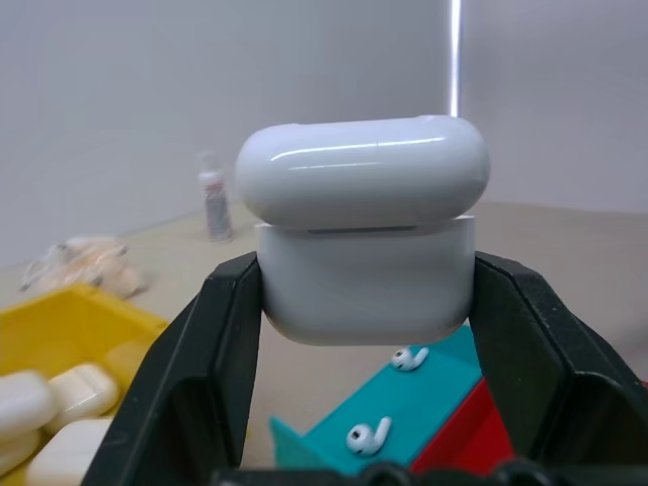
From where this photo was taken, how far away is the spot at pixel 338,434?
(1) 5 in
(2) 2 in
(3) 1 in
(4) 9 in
4
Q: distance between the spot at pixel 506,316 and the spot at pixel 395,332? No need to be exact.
1 in
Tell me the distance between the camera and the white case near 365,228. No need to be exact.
3 in
